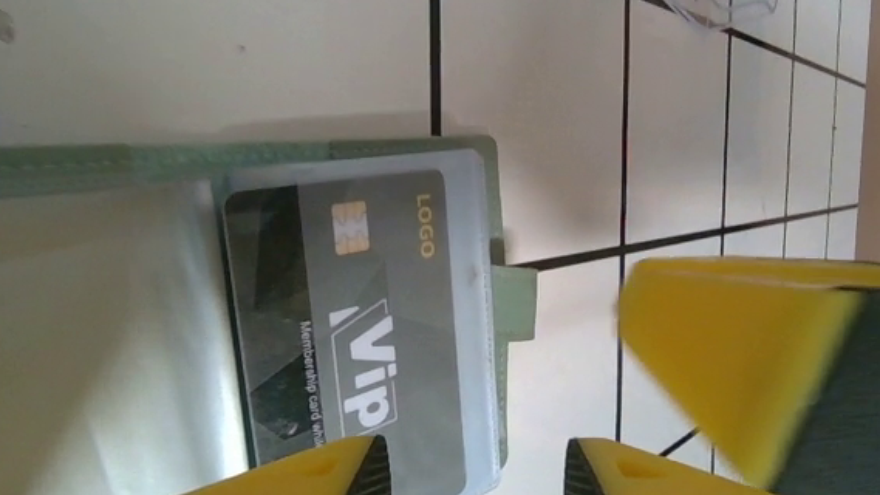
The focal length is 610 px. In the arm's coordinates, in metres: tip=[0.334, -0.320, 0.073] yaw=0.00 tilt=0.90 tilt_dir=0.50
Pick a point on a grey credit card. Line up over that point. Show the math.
Grey credit card: at (339, 265)
Going straight down, the gripper lands at: (294, 390)
Error right in the picture: about 0.011 m
Error up in the picture: about 0.025 m
Picture right, in the arm's axes = (cos(yaw), sin(yaw)) = (cos(0.00), sin(0.00)) = (1.000, 0.000)
Picture up, in the arm's axes = (-sin(yaw), cos(yaw)) = (0.000, 1.000)
Move = error right * picture right + error up * picture up = 0.011 * (1.000, 0.000) + 0.025 * (0.000, 1.000) = (0.011, 0.025) m
Goal = tip + move = (0.334, -0.320) + (0.011, 0.025) = (0.345, -0.295) m
Distance to move = sqrt(0.011^2 + 0.025^2) = 0.027 m
Lined up to begin with (within 0.02 m)? 0.027 >= 0.02, so no
